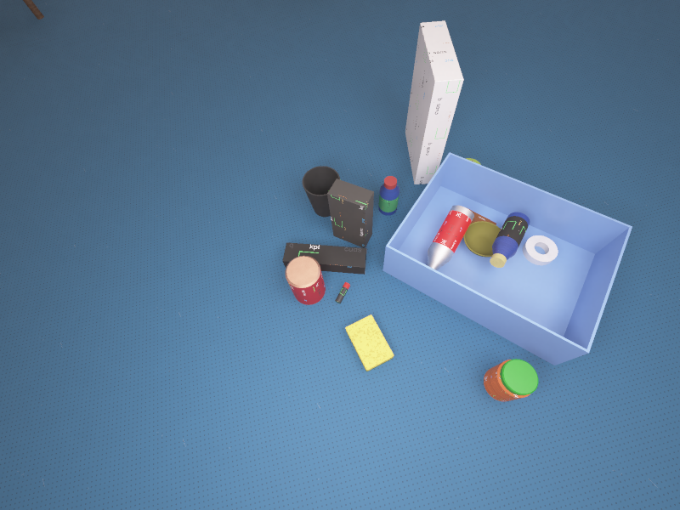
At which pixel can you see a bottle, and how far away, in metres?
(449,236), 0.771 metres

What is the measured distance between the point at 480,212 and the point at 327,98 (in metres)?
0.613

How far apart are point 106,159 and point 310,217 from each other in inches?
26.62

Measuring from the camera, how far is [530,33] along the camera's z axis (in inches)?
47.38

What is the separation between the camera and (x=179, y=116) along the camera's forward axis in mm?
1114

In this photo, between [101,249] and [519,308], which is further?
[101,249]

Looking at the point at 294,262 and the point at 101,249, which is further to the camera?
the point at 101,249

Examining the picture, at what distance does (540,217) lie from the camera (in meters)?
0.807

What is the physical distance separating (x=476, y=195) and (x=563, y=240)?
0.228 meters

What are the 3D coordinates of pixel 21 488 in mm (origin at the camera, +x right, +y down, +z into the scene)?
(-605, 443, 653)

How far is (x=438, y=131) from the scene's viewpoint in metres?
0.767

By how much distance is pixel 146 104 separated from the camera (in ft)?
3.777

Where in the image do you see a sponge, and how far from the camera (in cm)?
[369,342], 71.3 cm

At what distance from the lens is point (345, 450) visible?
649mm

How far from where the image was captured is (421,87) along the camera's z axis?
77.7 cm

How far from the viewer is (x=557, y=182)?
904 millimetres

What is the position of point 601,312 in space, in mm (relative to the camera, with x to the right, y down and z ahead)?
(472, 104, 620)

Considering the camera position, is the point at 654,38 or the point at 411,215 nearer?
the point at 411,215

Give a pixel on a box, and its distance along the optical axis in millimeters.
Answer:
[432, 99], 694 millimeters

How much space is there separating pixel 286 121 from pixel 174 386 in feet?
2.609
